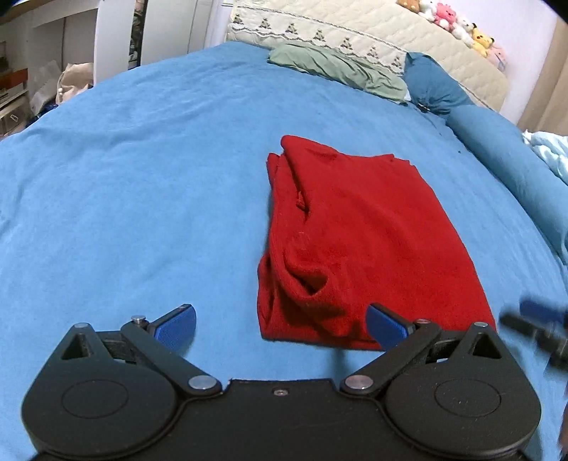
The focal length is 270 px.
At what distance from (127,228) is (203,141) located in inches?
6.56

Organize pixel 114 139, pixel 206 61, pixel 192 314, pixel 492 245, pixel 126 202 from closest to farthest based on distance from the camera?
pixel 192 314, pixel 126 202, pixel 114 139, pixel 492 245, pixel 206 61

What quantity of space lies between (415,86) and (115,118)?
1.437 meters

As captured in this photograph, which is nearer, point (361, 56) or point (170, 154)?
point (170, 154)

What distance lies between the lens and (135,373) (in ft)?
0.189

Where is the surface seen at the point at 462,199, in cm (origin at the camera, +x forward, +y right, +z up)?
(40.7, 34.3, 8.8)

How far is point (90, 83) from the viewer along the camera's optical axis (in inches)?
21.88

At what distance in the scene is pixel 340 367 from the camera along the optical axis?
0.152m

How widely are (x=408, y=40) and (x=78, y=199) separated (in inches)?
67.58

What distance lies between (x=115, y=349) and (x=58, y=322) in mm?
80

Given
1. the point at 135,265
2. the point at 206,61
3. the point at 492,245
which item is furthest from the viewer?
the point at 206,61

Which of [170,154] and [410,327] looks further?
[170,154]

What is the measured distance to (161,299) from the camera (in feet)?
0.498

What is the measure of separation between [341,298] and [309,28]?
1.594 m

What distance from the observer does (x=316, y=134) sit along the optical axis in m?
0.405

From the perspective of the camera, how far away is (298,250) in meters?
0.182

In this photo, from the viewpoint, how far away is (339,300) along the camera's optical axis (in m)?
0.156

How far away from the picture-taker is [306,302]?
0.510ft

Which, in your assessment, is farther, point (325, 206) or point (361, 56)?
point (361, 56)

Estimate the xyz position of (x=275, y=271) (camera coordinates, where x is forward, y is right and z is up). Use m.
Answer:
(0.173, -0.003, -0.016)

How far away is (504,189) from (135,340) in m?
0.920

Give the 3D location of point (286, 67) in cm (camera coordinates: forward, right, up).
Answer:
(90.8, 2.6, 73.4)

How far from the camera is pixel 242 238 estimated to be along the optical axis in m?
0.210
